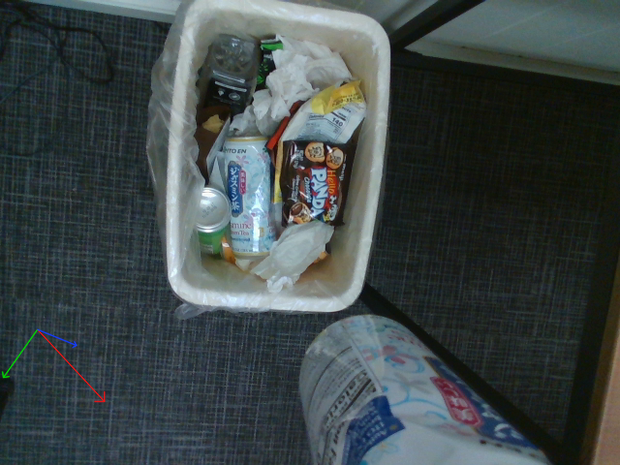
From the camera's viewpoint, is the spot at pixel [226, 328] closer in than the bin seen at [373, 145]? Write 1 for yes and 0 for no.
0
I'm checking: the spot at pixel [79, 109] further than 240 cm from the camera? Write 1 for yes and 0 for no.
0
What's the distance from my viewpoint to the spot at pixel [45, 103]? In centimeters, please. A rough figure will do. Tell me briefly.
The spot at pixel [45, 103] sits about 94 cm away.
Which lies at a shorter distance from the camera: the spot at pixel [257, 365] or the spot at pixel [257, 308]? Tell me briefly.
The spot at pixel [257, 308] is closest.
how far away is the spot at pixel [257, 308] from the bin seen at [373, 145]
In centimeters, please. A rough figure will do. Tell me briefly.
I'd say 22 cm.
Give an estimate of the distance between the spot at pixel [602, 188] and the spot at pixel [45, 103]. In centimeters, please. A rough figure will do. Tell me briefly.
About 99 cm apart.
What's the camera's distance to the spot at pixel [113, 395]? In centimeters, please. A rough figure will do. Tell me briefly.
It's about 103 cm away.
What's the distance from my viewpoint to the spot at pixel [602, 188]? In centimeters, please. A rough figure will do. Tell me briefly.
112 cm, roughly.
